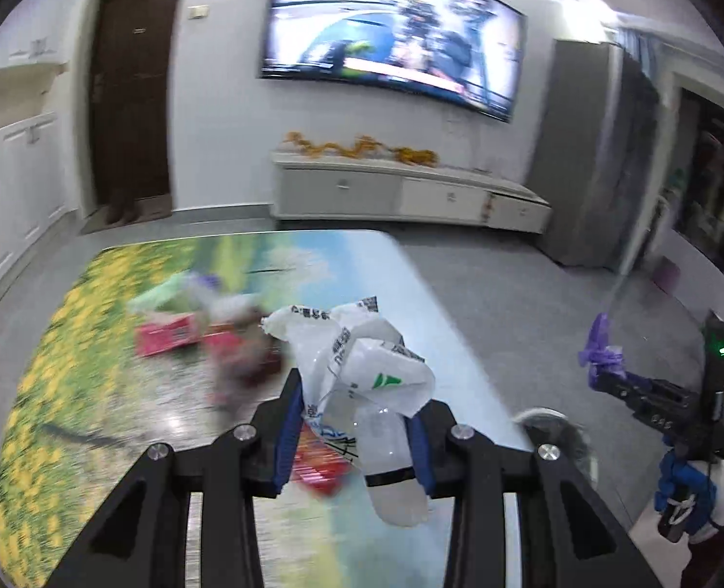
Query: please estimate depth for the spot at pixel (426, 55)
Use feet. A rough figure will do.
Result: 4 ft or so.
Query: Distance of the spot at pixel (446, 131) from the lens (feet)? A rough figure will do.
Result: About 5 ft.
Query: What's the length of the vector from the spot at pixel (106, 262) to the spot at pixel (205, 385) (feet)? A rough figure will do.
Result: approx 1 ft
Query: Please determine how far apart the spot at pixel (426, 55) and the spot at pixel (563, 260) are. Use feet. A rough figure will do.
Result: Somewhere around 5 ft.
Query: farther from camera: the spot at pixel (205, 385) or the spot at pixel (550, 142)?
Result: The spot at pixel (550, 142).
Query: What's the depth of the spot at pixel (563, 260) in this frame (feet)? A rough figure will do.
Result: 6 ft from the camera.
